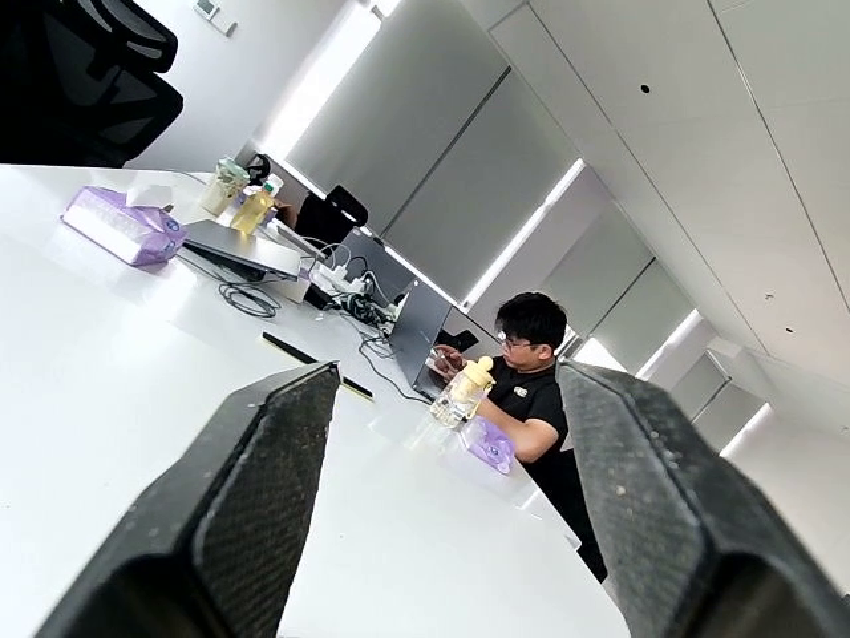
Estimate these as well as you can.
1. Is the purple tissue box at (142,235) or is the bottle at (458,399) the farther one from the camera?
the bottle
